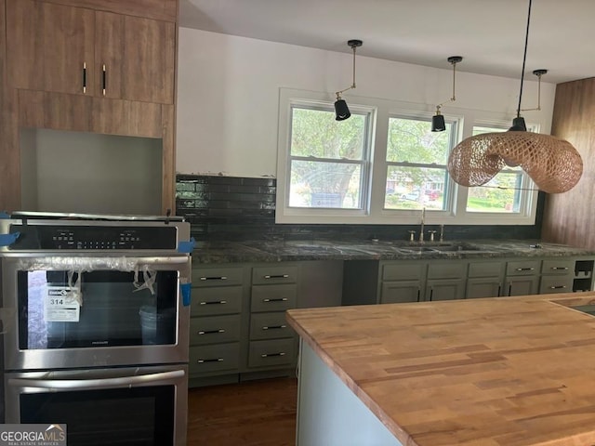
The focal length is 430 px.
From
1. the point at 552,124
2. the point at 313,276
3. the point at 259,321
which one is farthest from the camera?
the point at 552,124

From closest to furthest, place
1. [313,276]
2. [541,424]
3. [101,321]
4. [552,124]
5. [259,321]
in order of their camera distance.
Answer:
1. [541,424]
2. [101,321]
3. [259,321]
4. [313,276]
5. [552,124]

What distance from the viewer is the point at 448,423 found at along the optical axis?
97 centimetres

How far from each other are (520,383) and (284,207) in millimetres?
2557

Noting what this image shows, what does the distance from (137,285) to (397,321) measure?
3.75ft

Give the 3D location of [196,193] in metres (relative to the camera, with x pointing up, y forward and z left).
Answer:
(0.22, 3.28, 0.77)

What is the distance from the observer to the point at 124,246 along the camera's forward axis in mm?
1914

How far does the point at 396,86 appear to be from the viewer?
3807 millimetres

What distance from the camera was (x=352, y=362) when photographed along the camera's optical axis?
127 cm

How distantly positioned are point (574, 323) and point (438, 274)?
1.61 meters

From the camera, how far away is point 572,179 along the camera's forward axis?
186 cm

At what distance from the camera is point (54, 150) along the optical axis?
2.76 meters

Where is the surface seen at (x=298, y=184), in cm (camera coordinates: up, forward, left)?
(33, 366, -1)

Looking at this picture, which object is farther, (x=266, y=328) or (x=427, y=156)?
(x=427, y=156)

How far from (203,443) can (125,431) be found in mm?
512

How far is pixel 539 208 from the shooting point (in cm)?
454

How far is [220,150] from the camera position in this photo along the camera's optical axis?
3336 mm

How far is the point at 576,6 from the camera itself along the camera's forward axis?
246 centimetres

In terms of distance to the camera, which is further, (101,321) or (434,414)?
(101,321)

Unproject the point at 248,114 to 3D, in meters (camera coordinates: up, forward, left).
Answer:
(0.85, 3.39, 0.38)

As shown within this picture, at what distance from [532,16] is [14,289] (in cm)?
313

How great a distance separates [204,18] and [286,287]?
1.92 m

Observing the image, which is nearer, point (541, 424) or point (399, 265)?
point (541, 424)
